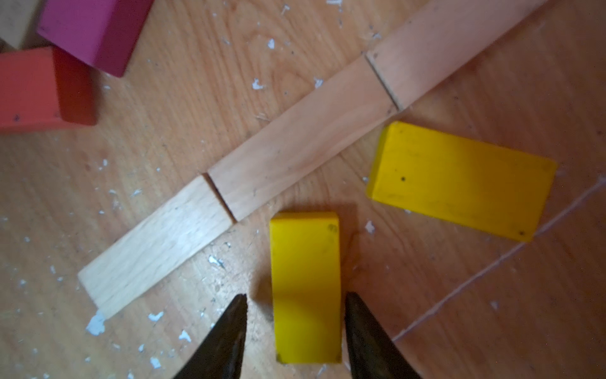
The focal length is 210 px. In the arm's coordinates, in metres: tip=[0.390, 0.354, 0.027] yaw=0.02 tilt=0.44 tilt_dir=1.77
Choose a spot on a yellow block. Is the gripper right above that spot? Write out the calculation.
Yellow block: pixel (305, 278)
Going straight down, the gripper lands at: (298, 306)
Error right in the image ~ 0.004 m
Error up in the image ~ 0.016 m
Image right, in the arm's axes = (cos(yaw), sin(yaw)) = (cos(0.02), sin(0.02)) = (1.000, 0.020)
Image up, in the arm's axes = (-sin(yaw), cos(yaw)) = (-0.020, 1.000)
Move = error right * image right + error up * image up = 0.004 * (1.000, 0.020) + 0.016 * (-0.020, 1.000) = (0.004, 0.016) m
Target = tip + move = (0.390, 0.354) + (0.004, 0.016) = (0.394, 0.370) m
Distance to move = sqrt(0.004**2 + 0.016**2) = 0.016 m
Lined up (within 0.02 m)? 0.016 < 0.02, so yes
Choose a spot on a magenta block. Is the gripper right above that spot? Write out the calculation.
Magenta block: pixel (89, 29)
Going straight down, the gripper lands at: (298, 306)
Error right in the image ~ -0.090 m
Error up in the image ~ 0.113 m
Image right, in the arm's axes = (cos(yaw), sin(yaw)) = (cos(0.02), sin(0.02)) = (1.000, 0.020)
Image up, in the arm's axes = (-sin(yaw), cos(yaw)) = (-0.020, 1.000)
Move = error right * image right + error up * image up = -0.090 * (1.000, 0.020) + 0.113 * (-0.020, 1.000) = (-0.092, 0.111) m
Target = tip + move = (0.390, 0.354) + (-0.092, 0.111) = (0.298, 0.465) m
Distance to move = sqrt((-0.092)**2 + 0.111**2) = 0.144 m
Lined up (within 0.02 m)? 0.144 >= 0.02, so no
